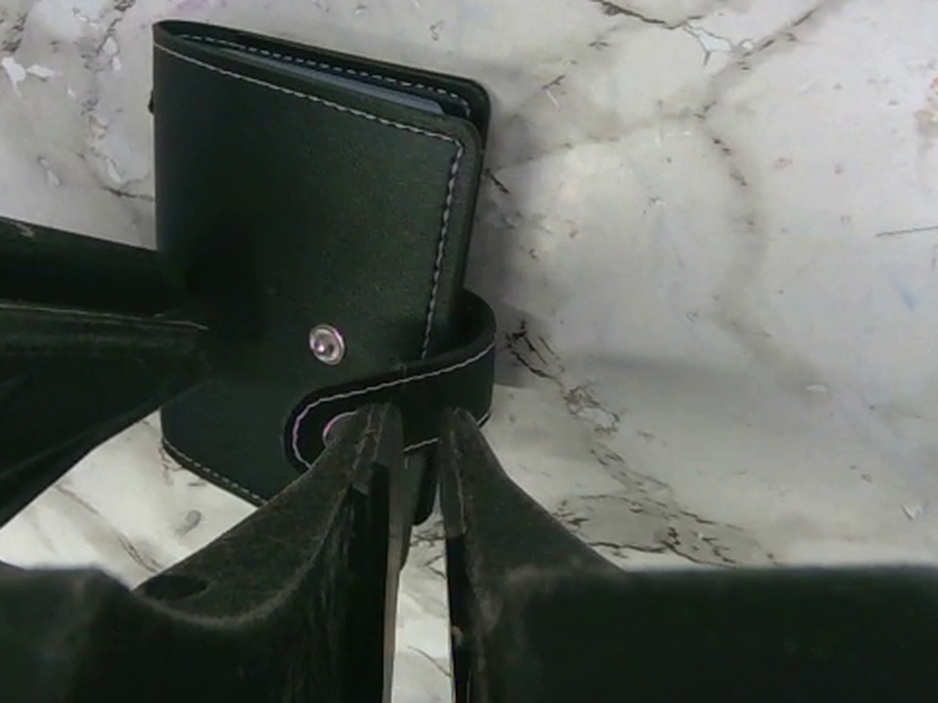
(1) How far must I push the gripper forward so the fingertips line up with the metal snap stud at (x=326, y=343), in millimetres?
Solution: Approximately 25mm.
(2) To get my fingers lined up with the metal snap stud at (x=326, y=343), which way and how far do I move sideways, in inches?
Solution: It comes to 0.8in to the left.
